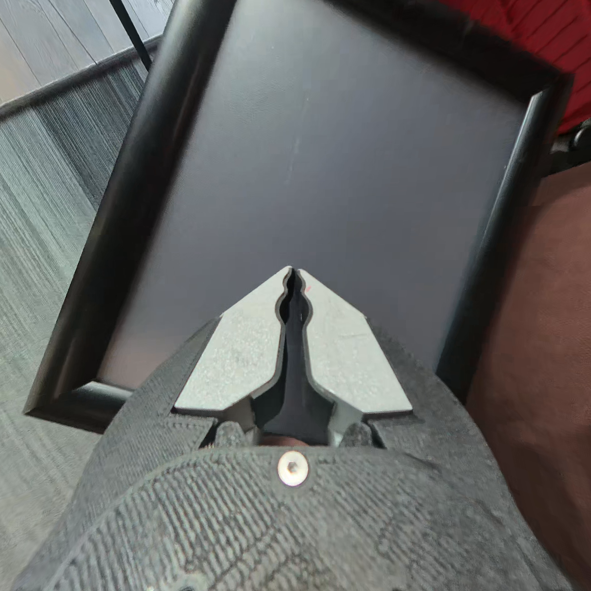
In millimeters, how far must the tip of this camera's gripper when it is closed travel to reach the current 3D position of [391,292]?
65

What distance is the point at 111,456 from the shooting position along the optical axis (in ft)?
0.181

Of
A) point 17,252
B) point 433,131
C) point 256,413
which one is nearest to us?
point 256,413

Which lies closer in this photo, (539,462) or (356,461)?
(356,461)

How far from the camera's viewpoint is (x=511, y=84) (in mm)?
165

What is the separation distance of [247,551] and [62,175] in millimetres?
1519

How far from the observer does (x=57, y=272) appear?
1.053 m

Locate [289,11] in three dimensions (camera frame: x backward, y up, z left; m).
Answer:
(-0.148, 0.169, 0.004)

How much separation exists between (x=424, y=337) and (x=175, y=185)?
0.181m

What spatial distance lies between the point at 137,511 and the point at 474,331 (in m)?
0.191

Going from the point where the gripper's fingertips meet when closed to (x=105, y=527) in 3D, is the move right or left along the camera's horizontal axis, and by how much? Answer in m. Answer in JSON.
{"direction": "left", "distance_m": 0.032}

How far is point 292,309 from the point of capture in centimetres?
15.4

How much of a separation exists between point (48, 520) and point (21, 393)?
1.798 ft

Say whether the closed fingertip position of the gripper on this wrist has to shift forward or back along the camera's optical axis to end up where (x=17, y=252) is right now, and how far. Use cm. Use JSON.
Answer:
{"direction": "forward", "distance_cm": 88.3}

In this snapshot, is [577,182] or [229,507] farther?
[577,182]

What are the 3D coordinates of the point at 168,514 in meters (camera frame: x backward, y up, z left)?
(-0.044, -0.039, 0.022)

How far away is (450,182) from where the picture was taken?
0.164 m

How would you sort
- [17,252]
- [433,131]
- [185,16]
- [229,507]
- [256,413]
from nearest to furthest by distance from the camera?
[229,507]
[256,413]
[185,16]
[433,131]
[17,252]

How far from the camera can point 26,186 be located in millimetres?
1040

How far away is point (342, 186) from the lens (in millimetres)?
156

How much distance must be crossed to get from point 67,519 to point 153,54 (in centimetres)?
163.5

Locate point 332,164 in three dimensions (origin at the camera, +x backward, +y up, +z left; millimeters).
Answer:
(-155, 82, -23)

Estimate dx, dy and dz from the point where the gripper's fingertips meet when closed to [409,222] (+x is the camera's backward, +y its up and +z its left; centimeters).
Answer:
(-1.0, 3.3, -7.5)

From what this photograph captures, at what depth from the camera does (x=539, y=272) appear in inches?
6.37

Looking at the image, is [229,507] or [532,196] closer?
[229,507]

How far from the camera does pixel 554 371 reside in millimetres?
145

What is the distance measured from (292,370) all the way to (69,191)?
4.625 ft
